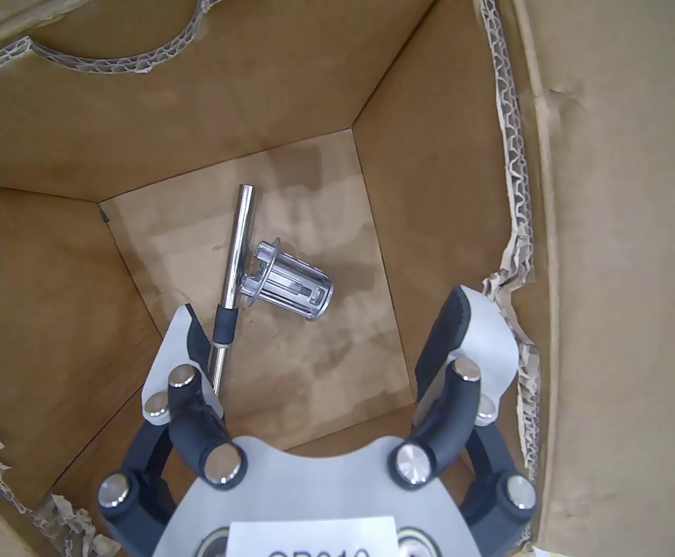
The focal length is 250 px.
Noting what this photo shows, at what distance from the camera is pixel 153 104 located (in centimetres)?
11.0

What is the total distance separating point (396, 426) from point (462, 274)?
200 mm

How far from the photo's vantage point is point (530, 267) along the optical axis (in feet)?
0.314

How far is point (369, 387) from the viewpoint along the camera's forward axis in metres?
0.272

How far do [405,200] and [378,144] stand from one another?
0.049m

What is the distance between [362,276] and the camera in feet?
0.806

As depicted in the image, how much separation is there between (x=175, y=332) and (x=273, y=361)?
0.162 meters

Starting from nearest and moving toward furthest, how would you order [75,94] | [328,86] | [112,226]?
[75,94] → [328,86] → [112,226]

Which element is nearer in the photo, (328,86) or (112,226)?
(328,86)

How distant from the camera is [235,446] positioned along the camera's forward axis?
0.061 m

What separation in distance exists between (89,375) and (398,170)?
0.236 metres

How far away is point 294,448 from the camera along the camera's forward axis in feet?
0.888

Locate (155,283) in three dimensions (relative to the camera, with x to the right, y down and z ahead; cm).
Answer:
(-15.1, 0.1, 21.5)

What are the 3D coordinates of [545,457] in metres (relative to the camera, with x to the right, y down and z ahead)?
(0.107, 0.087, 0.120)

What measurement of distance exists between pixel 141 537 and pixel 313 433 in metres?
0.237

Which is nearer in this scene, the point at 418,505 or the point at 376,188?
the point at 418,505

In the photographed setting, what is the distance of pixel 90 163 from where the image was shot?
0.449 feet

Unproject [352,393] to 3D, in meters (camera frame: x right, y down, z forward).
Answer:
(0.021, 0.118, 0.270)

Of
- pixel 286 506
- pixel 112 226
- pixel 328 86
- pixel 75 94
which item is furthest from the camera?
pixel 112 226

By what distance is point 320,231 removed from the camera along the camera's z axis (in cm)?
23.0

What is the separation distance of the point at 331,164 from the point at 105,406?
24.0 centimetres

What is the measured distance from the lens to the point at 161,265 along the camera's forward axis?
0.213 m

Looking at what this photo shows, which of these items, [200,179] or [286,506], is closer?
[286,506]
